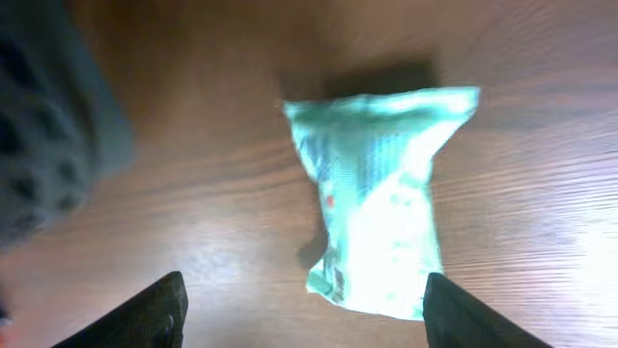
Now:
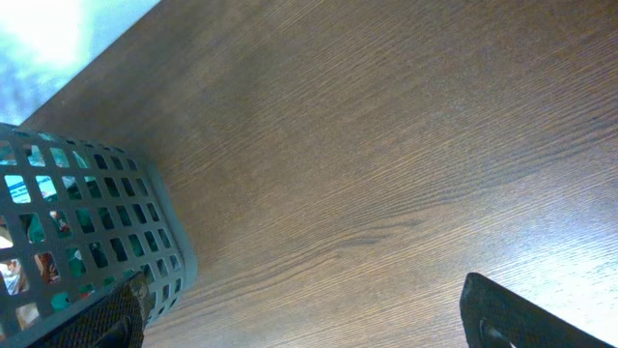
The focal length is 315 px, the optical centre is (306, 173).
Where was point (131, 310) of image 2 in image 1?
on the gripper
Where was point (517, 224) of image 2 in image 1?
out of view
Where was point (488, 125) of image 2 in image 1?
out of view
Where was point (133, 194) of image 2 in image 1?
out of view
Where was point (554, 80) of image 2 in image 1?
out of view
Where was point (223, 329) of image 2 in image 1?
[182, 242]
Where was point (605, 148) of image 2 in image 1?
out of view
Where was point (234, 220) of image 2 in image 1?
[190, 44]
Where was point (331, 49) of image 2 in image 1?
out of view
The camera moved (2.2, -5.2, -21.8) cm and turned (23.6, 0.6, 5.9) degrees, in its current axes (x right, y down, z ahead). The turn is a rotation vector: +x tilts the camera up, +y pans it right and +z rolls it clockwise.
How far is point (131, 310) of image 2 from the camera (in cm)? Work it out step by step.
Same point in image 1: it moves with the camera, so can't triangulate
Depth by eye ≈ 8.5 cm
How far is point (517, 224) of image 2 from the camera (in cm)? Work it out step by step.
Same point in image 1: out of view, so can't triangulate
Depth by eye ≈ 30.9 cm
